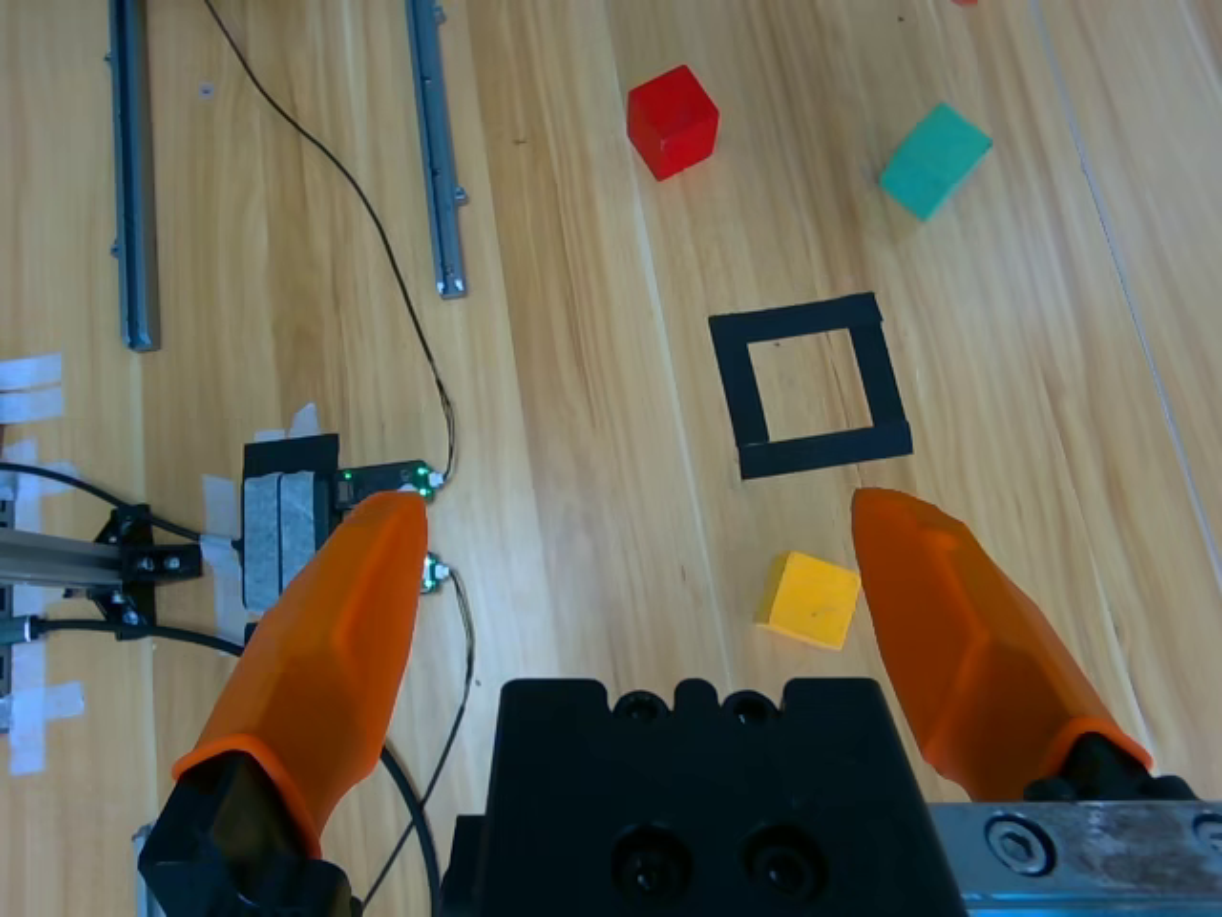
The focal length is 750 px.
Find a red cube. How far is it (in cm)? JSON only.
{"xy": [673, 113], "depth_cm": 43.4}
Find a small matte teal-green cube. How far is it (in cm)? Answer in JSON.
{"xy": [944, 151], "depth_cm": 42.7}
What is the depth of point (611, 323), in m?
0.450
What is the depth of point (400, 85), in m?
0.483
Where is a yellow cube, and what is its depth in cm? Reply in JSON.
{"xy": [812, 593], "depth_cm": 38.0}
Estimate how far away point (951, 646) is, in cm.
10.9
